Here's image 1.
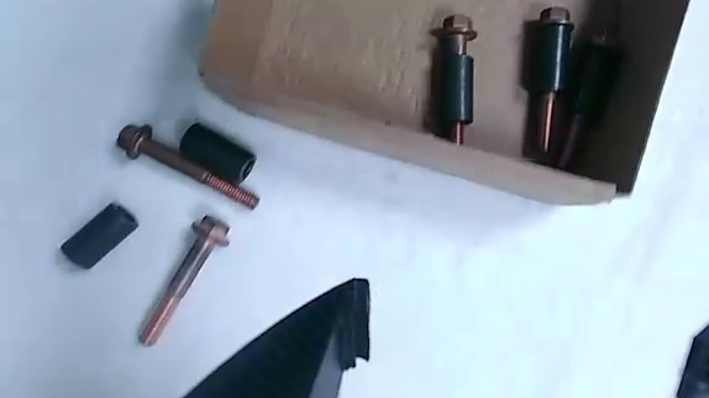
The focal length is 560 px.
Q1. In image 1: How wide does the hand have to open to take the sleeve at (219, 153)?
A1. roughly 19 mm

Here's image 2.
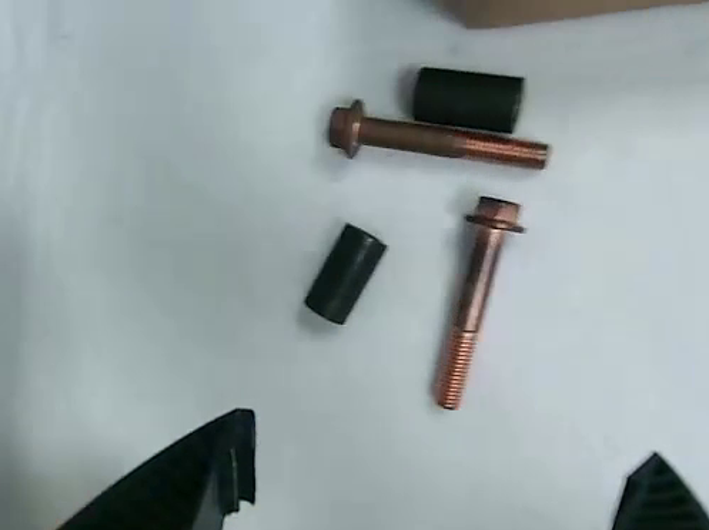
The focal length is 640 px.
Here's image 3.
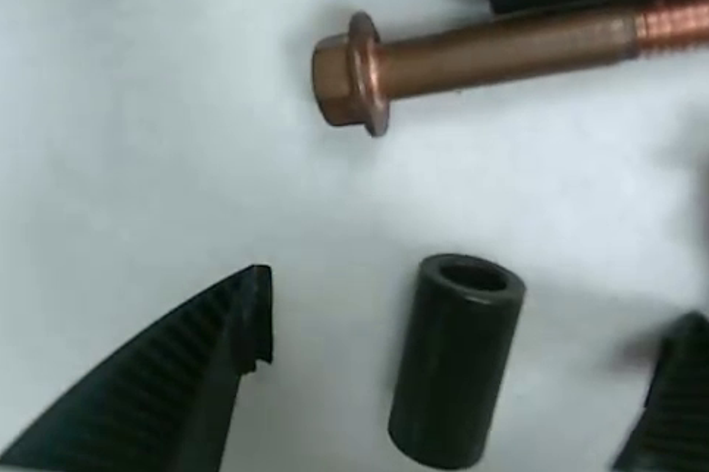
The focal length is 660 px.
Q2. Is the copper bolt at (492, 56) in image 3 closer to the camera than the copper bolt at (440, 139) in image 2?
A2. yes

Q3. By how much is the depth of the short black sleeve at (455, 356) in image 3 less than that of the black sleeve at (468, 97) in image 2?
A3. 96 mm

